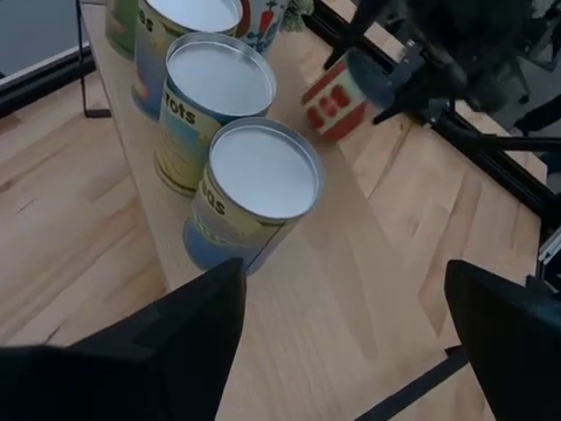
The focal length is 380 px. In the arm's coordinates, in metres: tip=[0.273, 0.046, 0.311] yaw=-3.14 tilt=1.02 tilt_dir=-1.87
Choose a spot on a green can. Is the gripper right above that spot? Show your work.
Green can: at (125, 16)
Spot straight below the gripper: (181, 411)
Error right in the image ≈ -0.125 m
Error up in the image ≈ 0.247 m
Image right, in the arm's axes = (cos(yaw), sin(yaw)) = (cos(-3.14), sin(-3.14)) = (-1.000, -0.002)
Image up, in the arm's axes = (-sin(yaw), cos(yaw)) = (0.002, -1.000)
Move = error right × image right + error up × image up = -0.125 × (-1.000, -0.002) + 0.247 × (0.002, -1.000) = (0.125, -0.247) m
Goal = tip + move = (0.273, 0.046) + (0.125, -0.247) = (0.398, -0.201) m
Length of the move = √(0.125² + (-0.247)²) = 0.277 m
Lined up (within 0.02 m)? 0.277 ≥ 0.02, so no
